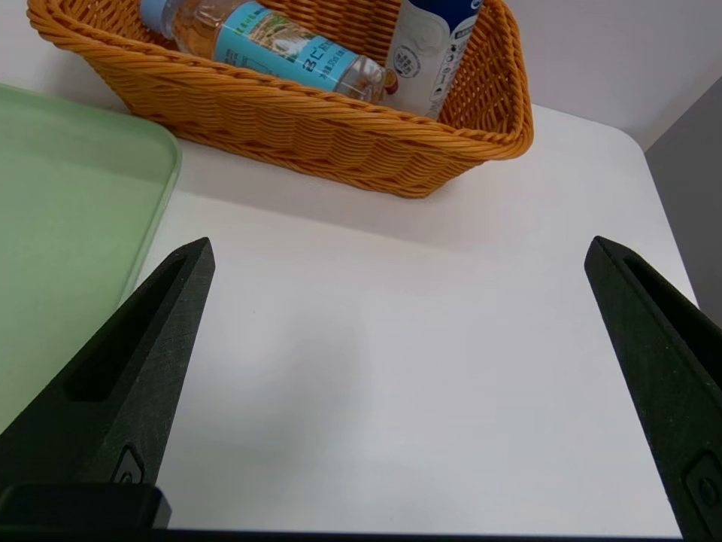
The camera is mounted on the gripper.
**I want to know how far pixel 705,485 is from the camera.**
I'd say 7.5 cm.

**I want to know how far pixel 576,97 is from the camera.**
I'd say 47.2 cm.

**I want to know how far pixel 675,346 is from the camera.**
I'd say 8.4 cm.

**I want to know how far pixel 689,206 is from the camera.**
I'd say 72.3 cm.

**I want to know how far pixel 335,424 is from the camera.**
I'd say 25.7 cm.

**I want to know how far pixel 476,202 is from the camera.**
I'd say 38.0 cm.

